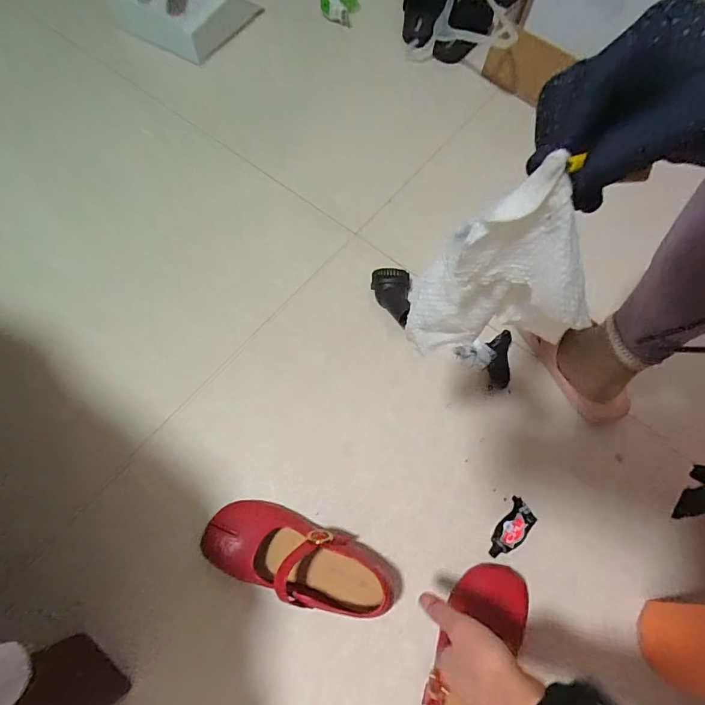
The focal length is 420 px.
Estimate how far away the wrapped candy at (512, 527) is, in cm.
58.1
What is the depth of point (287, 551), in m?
0.487
